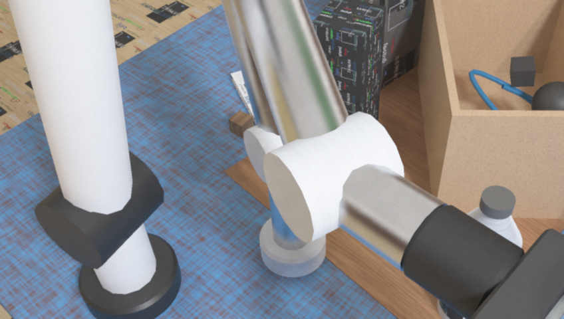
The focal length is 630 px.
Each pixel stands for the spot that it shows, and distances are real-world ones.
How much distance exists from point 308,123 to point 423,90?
0.585m

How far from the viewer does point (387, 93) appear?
0.970m

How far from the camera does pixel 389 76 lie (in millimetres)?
973

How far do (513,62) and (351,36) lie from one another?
21.3 cm

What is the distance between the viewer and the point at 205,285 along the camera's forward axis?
74.7cm

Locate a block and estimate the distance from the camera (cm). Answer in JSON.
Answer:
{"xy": [240, 123], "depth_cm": 90.7}

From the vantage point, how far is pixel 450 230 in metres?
0.329

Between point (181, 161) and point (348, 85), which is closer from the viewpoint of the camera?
point (348, 85)

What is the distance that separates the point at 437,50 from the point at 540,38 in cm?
24.4

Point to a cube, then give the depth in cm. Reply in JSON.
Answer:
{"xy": [522, 71], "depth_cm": 77.5}

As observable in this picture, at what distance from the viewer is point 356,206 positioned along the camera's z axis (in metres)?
0.355

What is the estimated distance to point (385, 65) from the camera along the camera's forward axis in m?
0.948

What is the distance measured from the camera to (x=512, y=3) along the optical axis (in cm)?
89.7

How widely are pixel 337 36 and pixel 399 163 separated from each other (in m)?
0.414

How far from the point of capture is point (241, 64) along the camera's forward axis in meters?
0.588

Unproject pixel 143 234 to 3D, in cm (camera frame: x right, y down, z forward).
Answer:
(-15.0, 8.1, 67.6)

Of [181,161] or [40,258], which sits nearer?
[40,258]

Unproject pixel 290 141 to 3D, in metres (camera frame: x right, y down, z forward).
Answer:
(0.006, -0.011, 0.385)
